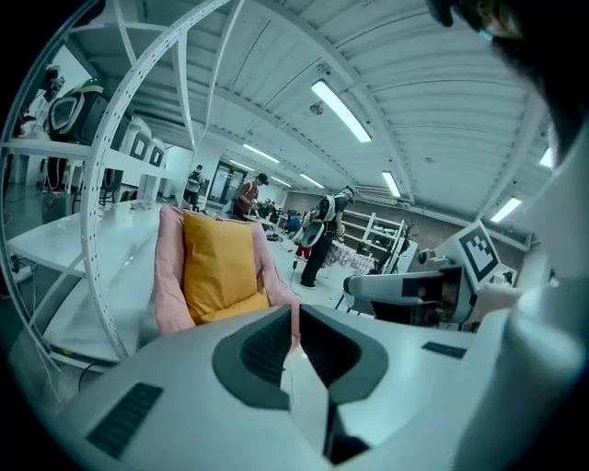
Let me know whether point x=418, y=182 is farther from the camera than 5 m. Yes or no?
No.
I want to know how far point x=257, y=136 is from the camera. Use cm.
354.6 cm or so.
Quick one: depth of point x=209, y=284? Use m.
0.512 m.
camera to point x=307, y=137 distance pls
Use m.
The depth is 2.910 m.
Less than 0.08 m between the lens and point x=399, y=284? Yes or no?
No.
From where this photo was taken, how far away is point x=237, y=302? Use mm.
Its depth is about 583 mm.
